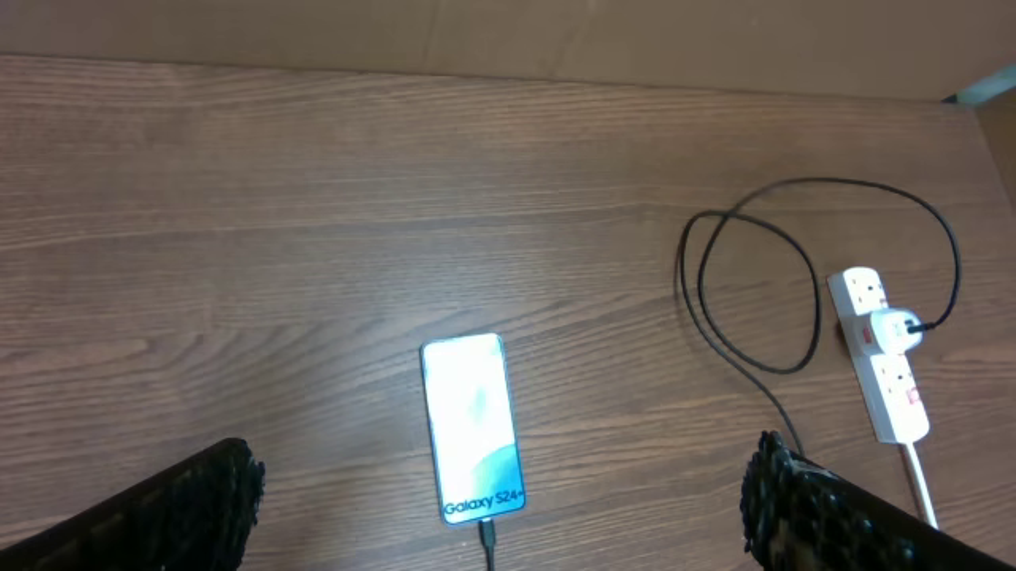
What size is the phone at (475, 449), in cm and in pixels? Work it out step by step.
Real size: about 15.9 cm
Opposite edges: (461, 338), (484, 517)
Size in pixels = sqrt((484 - 461)^2 + (517 - 338)^2) = 180 px
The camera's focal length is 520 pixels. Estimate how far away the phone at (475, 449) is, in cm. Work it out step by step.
Distance = focal length * real size / size in pixels = 520 * 15.9 / 180 = 45.9 cm
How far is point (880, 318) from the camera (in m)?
0.585
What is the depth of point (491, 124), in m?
0.560
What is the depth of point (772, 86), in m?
0.690
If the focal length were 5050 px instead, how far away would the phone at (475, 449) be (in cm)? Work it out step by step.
Distance = focal length * real size / size in pixels = 5050 * 15.9 / 180 = 446.1 cm
